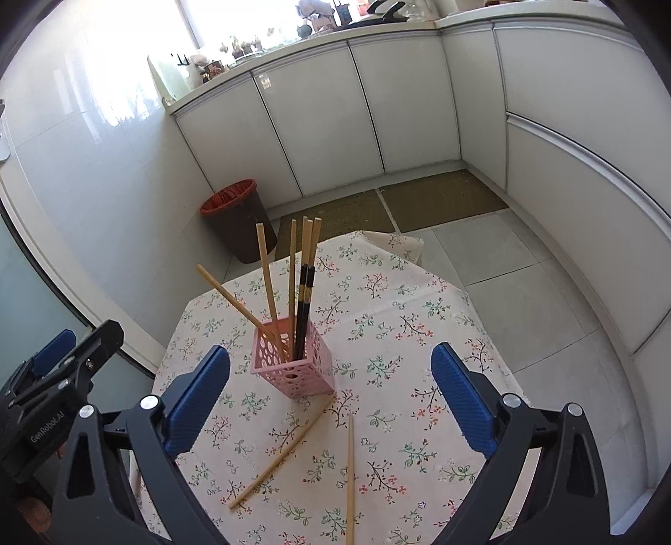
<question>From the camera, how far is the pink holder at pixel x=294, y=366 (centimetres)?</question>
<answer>26.5</answer>
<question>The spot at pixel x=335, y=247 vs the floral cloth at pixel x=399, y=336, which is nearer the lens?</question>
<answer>floral cloth at pixel x=399, y=336</answer>
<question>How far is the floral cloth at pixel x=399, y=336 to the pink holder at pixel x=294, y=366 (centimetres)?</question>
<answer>16.9</answer>
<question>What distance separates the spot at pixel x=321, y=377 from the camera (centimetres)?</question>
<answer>29.7</answer>
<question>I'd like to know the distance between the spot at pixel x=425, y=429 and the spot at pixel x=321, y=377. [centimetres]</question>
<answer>14.5</answer>
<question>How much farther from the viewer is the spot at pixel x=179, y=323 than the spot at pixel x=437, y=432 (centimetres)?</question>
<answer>28.2</answer>
